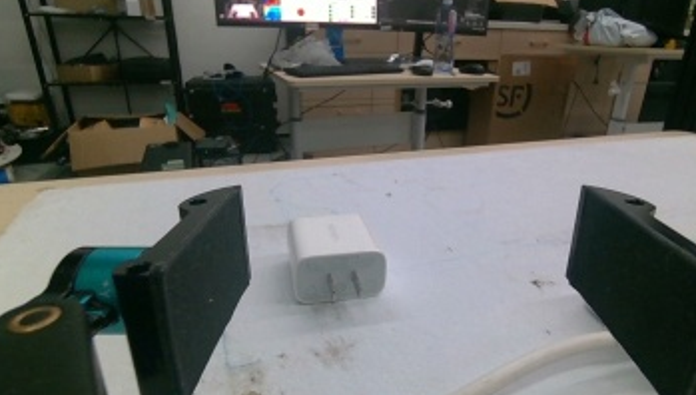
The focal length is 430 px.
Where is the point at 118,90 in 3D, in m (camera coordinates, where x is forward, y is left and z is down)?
(2.912, 1.493, -0.696)

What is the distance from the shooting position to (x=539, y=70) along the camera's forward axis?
260.4cm

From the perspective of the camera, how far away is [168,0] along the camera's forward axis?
2.613m

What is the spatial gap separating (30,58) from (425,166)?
3.133 m

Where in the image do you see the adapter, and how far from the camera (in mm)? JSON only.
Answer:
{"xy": [336, 260], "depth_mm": 214}

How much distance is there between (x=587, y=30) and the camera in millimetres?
2266

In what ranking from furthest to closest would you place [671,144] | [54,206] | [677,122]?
[677,122] → [671,144] → [54,206]

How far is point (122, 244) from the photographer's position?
0.284m

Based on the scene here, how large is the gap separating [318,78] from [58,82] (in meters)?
2.114

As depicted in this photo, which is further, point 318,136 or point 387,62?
point 318,136

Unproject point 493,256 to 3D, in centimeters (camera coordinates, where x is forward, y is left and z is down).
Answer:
(26.9, -9.2, 3.7)

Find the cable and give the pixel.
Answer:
(507,378)

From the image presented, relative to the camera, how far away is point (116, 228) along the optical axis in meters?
0.304

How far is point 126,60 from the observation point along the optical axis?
281.3cm

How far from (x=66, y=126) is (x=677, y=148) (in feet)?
10.594

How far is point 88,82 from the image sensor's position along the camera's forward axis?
2767mm

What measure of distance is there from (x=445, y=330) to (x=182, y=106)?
296.2 centimetres

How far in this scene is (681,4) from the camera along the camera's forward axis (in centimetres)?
213.9

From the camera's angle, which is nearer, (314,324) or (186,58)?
(314,324)
